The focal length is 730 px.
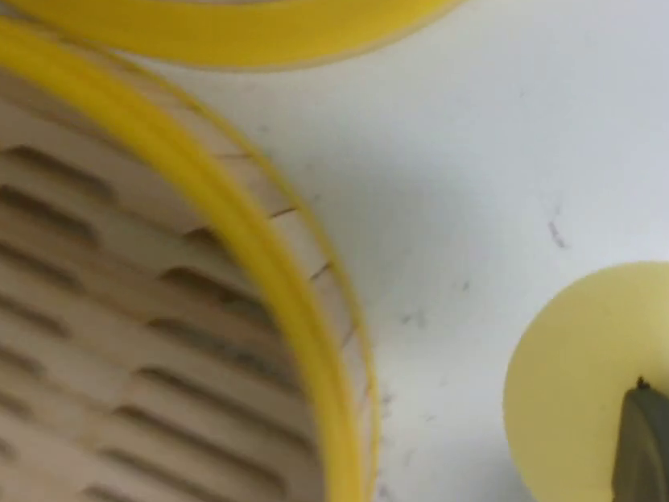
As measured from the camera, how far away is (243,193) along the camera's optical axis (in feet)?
0.540

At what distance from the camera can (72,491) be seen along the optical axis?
0.212 meters

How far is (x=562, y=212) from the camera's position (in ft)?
0.678

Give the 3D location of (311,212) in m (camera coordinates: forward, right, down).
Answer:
(0.217, -0.007, -0.011)

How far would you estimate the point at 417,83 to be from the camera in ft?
0.682

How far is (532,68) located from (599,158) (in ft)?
0.103

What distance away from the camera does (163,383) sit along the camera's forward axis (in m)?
0.201

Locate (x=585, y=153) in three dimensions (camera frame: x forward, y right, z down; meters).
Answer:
(0.203, 0.071, -0.028)

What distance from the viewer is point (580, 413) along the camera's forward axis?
0.107 metres

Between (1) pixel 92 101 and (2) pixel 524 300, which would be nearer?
(1) pixel 92 101

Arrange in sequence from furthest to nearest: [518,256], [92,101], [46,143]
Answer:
[518,256]
[46,143]
[92,101]

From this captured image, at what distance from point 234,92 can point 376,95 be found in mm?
42

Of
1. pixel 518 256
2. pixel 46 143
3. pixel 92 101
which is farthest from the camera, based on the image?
pixel 518 256

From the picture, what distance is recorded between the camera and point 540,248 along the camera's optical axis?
20.9cm

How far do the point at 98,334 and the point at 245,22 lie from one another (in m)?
0.092

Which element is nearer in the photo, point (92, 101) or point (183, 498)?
point (92, 101)

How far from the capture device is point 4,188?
7.87 inches

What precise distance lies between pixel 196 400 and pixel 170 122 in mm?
79

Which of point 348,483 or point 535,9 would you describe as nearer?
point 348,483

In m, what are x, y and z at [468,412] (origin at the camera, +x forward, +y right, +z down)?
(0.220, 0.041, 0.050)

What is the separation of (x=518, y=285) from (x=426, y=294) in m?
0.027

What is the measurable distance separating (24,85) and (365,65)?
0.289 feet

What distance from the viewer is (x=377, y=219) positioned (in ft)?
0.710
